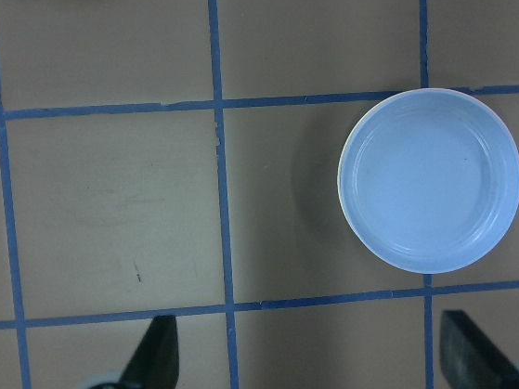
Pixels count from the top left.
How far to go forward till I'm level with the blue plate near [430, 175]?
A) 357 mm B) 1560 mm C) 584 mm D) 954 mm
A
For the next grasp on the blue plate near [430, 175], shift left or shift right?
A) left B) right
B
